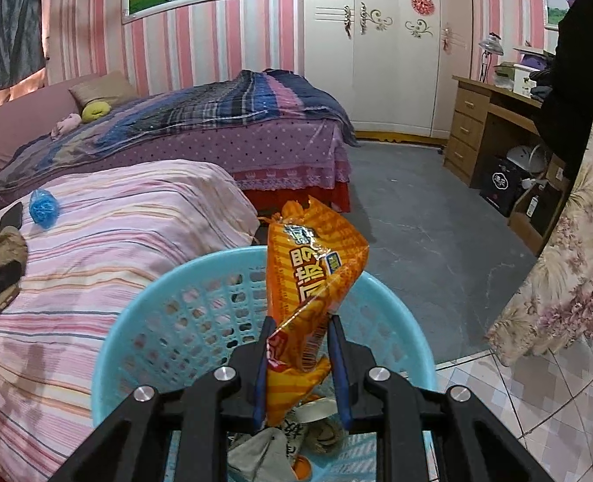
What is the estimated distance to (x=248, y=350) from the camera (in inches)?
3.49

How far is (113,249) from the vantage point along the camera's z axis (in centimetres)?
26.9

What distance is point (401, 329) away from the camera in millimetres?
189

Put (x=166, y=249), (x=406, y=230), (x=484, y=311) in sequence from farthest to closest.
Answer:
(x=406, y=230) → (x=484, y=311) → (x=166, y=249)

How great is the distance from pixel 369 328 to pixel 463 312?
769 millimetres

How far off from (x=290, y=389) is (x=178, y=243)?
28.8cm

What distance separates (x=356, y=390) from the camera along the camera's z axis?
0.070 metres

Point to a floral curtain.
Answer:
[585,228]

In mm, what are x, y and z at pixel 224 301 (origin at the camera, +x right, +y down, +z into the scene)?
(-74, 62, 270)

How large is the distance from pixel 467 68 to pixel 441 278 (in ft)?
7.421

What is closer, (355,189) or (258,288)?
(258,288)

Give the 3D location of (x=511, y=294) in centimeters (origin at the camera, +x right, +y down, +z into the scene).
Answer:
(86.2, 20.4, 82.0)

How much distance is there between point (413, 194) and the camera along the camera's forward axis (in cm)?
144.6

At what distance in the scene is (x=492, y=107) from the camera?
3.854ft

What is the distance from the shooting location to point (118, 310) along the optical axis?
20.8 centimetres

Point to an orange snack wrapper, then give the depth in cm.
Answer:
(313,272), 11.3 cm

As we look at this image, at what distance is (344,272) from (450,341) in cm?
80.0

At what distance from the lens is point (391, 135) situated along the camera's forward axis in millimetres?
2236

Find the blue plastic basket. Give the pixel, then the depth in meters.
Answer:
(133, 338), 0.187 meters

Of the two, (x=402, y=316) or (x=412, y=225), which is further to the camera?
(x=412, y=225)
